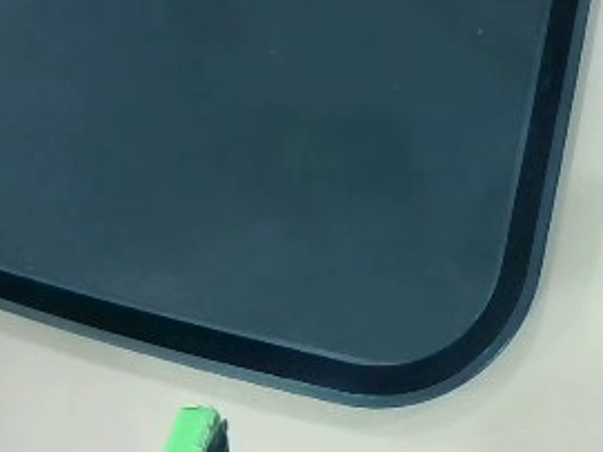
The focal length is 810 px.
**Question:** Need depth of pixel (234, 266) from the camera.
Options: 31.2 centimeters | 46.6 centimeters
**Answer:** 31.2 centimeters

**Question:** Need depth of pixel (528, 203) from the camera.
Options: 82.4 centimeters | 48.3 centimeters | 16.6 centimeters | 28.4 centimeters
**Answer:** 28.4 centimeters

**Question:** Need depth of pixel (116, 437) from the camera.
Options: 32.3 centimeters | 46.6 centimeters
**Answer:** 32.3 centimeters

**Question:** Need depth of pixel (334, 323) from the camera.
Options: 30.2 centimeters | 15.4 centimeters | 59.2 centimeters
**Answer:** 30.2 centimeters

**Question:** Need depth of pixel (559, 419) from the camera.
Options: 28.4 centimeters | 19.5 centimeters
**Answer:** 28.4 centimeters

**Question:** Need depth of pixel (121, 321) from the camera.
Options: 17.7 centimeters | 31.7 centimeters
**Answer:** 31.7 centimeters

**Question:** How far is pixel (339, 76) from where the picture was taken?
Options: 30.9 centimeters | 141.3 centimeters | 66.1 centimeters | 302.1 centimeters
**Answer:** 30.9 centimeters

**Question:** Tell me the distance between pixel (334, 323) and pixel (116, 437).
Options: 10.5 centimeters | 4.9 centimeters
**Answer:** 10.5 centimeters

